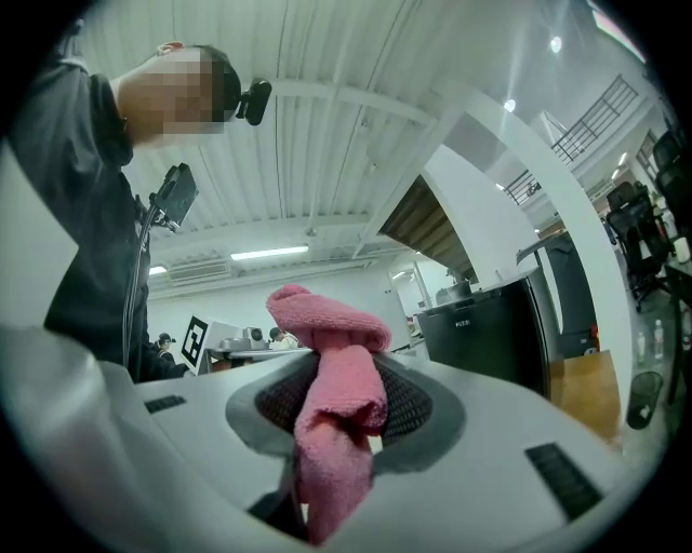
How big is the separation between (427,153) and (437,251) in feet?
6.75

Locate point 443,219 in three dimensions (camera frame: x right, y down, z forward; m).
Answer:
(1.706, -0.895, 2.438)

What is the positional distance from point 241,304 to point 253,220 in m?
1.97

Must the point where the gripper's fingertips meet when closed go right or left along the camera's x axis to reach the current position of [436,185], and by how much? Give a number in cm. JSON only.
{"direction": "right", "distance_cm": 106.0}

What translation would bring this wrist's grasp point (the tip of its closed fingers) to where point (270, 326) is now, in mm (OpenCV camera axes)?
(-1523, 1098, 3100)

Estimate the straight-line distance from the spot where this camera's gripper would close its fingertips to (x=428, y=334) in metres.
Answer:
0.64

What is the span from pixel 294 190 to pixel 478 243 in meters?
2.21

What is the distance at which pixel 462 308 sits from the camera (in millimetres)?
455

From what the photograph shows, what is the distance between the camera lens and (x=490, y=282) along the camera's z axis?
47.81 inches

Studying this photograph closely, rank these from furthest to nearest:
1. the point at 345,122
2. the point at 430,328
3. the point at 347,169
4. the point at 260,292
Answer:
the point at 260,292, the point at 347,169, the point at 345,122, the point at 430,328

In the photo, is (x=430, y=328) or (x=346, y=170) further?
(x=346, y=170)

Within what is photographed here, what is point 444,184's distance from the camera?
1622 millimetres

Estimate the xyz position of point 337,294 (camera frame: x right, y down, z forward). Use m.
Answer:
(-0.124, 0.521, 3.871)

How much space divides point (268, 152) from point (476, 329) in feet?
6.77

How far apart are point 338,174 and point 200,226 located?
6.944 ft

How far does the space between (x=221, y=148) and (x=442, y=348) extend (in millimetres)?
2233

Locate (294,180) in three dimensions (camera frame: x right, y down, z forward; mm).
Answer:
(-589, -1119, 1796)

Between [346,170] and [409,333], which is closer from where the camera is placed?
[346,170]

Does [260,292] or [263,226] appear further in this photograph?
[260,292]

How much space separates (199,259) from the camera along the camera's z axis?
96.86 inches

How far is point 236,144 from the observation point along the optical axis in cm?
115.0

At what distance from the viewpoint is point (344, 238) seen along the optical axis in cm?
328.6

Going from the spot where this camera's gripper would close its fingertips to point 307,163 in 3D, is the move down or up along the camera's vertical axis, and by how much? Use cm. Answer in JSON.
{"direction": "up", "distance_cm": 128.4}

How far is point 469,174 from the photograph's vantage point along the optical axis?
2.19 metres

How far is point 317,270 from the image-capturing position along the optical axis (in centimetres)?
357.7

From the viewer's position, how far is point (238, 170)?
141.6 cm

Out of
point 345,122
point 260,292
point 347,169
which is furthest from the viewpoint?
point 260,292
